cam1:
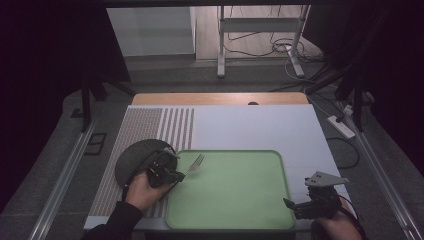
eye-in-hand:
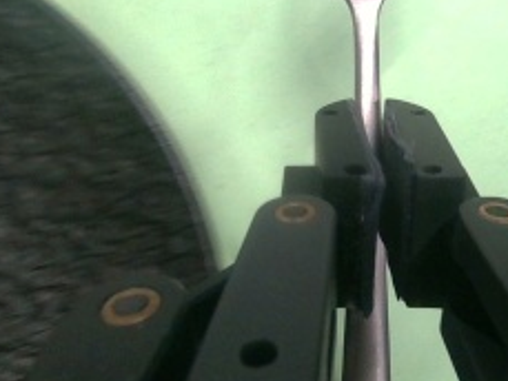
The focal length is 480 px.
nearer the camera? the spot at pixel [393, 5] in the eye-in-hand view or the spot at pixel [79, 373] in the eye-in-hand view The spot at pixel [79, 373] in the eye-in-hand view
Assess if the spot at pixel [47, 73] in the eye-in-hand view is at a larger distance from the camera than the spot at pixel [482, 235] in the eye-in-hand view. Yes
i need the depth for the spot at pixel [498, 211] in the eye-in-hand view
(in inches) Roughly 3.0 inches
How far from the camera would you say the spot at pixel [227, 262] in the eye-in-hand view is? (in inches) Roughly 5.4 inches
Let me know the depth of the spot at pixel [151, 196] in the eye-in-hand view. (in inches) Roughly 4.8 inches
